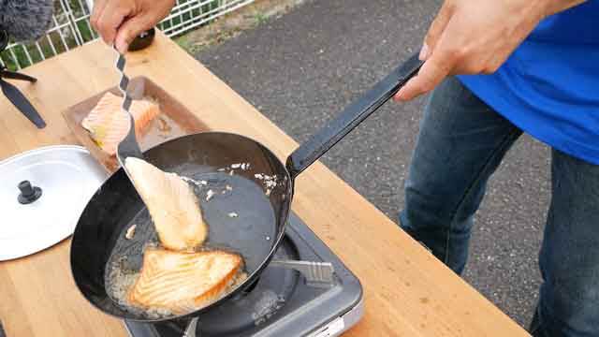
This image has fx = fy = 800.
- Tell me if the black frying pan handle @ (x=351, y=117) would slide into a 10 millimeters opening without touching the sides. Yes or no?
- no
- Please, the length of the salmon fillet @ (x=182, y=279) in millimeters?
- 116 millimeters
- I want the one farther from the camera, the metal spatula or the black frying pan handle @ (x=351, y=117).
- the metal spatula
- I'd like to know the distance between the metal spatula @ (x=130, y=138) and the salmon fillet @ (x=182, y=279). Give it in millimeters.
- 195 millimeters
- What is the direct line distance between the black frying pan handle @ (x=351, y=117) and the frying pan @ (x=219, y=210) in millimeters?
- 199 millimeters
- Please tell me the depth of the salmon fillet @ (x=182, y=279) as seen from the camera. Give it in millimeters.
- 832 millimeters
